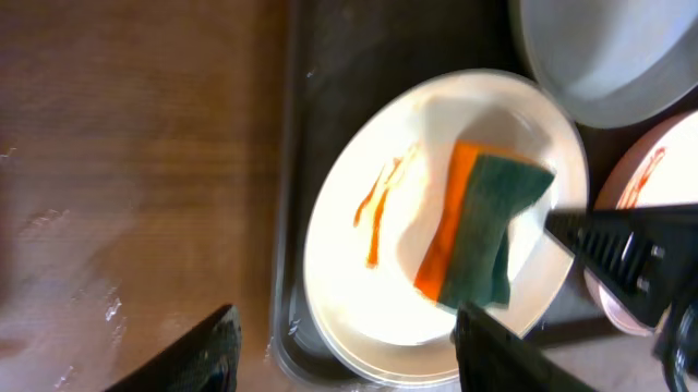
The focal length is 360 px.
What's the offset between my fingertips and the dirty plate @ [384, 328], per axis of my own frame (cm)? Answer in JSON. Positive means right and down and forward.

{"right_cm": 2.3, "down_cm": 10.2, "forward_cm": 9.5}

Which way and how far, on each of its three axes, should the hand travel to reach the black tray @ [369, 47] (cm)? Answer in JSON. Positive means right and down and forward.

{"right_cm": 1.0, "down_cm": -6.2, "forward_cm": 12.3}

